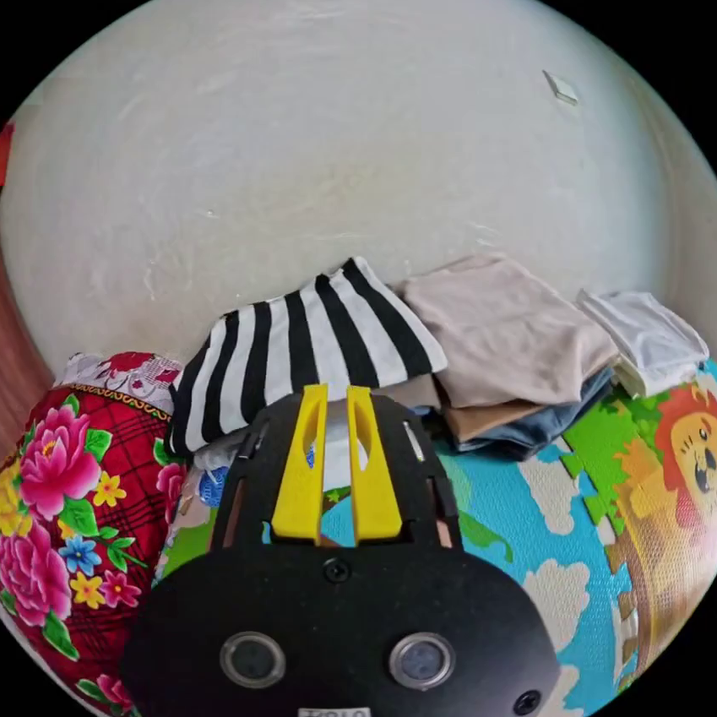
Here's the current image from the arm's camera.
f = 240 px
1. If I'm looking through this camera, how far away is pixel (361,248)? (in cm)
roughly 51.5 cm
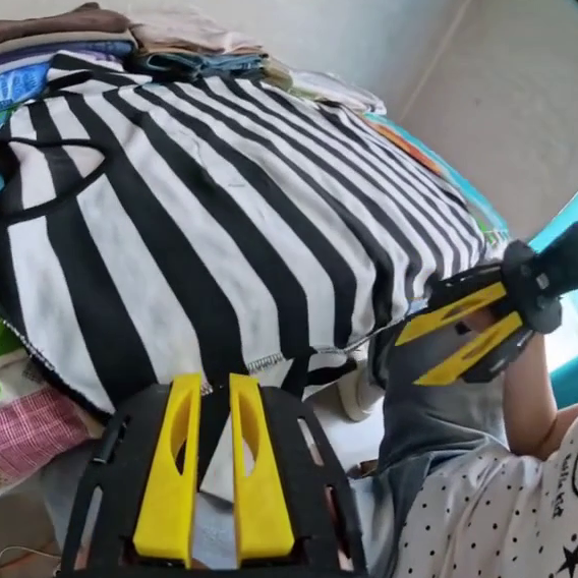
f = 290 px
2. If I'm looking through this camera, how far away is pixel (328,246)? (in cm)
roughly 28.6 cm
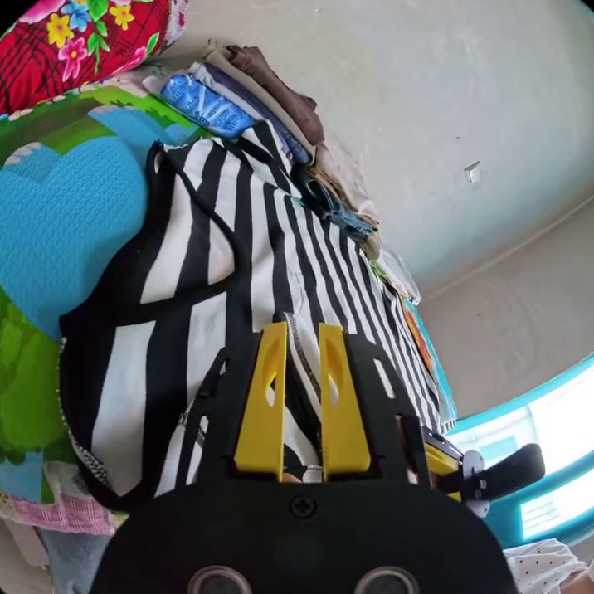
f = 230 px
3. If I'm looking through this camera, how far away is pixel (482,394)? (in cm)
roughly 131.6 cm
